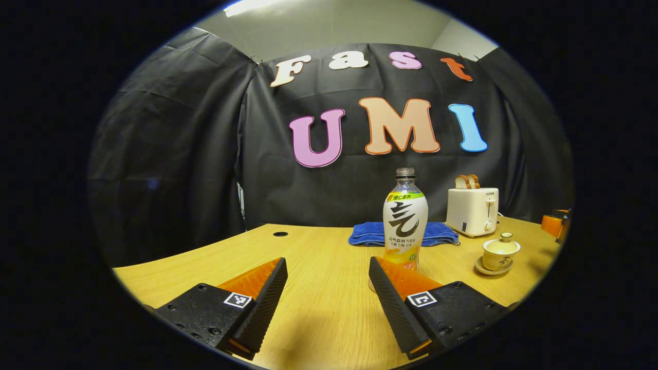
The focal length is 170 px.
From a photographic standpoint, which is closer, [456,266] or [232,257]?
[456,266]

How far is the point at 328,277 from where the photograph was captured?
27.9 cm

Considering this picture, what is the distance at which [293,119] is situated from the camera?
0.835m

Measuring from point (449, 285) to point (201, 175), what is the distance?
85.9cm

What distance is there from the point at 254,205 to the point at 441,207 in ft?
3.068

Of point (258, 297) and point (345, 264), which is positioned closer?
point (258, 297)

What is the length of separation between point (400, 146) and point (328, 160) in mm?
348

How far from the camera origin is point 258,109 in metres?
0.816

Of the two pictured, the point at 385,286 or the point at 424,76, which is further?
the point at 424,76

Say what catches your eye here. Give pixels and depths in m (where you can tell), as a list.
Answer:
- teacup [500, 253]
- water bottle [405, 221]
- folded blue towel [375, 234]: 0.480 m
- wooden table [318, 318]
- white toaster [473, 210]

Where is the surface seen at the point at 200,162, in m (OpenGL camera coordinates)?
(-0.608, 0.138, -0.576)

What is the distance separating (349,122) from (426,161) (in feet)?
1.361

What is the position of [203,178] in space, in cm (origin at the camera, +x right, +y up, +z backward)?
(-59.2, 5.2, -59.6)

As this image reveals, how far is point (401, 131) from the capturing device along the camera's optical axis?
0.662 meters

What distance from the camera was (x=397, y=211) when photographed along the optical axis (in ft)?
0.683

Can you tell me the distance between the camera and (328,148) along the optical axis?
2.548 feet

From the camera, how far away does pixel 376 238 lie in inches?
18.17

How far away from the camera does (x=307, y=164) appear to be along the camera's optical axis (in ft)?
2.694
